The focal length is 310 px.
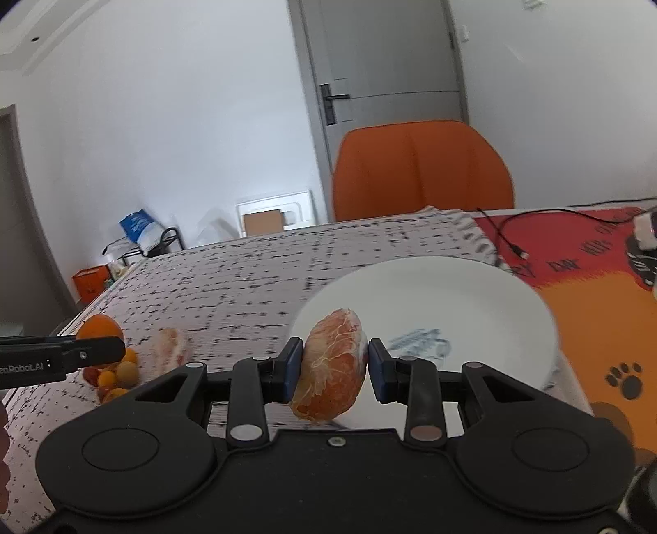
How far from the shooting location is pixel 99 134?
1533 mm

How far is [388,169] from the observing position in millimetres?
745

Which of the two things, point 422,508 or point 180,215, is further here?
point 180,215

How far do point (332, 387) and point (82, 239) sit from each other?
9.310 ft

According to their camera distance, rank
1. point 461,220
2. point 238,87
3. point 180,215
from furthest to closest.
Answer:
point 180,215 > point 238,87 > point 461,220

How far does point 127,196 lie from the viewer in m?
1.77

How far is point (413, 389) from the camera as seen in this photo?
0.08 metres

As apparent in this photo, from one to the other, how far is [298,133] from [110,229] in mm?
1637

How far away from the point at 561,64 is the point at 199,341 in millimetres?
1130

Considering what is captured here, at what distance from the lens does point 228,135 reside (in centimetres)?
159.4

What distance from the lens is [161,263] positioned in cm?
55.1

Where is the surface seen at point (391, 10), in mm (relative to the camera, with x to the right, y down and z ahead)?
(292, -1437, 1208)

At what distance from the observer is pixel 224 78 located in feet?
4.68

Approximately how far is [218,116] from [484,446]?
6.275ft

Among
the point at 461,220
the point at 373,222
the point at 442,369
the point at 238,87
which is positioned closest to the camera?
the point at 442,369

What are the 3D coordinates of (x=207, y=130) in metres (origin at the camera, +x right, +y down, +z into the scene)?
(-0.783, -0.849, 1.577)

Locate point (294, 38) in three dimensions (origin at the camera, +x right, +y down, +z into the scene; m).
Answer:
(-0.239, -1.275, 1.306)

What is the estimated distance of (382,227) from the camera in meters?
0.50

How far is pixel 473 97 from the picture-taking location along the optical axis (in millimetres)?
1323

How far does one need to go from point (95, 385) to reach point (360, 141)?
0.75 m

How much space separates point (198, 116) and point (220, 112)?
152 mm

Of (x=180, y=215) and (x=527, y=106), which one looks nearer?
(x=527, y=106)

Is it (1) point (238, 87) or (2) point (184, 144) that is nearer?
(1) point (238, 87)
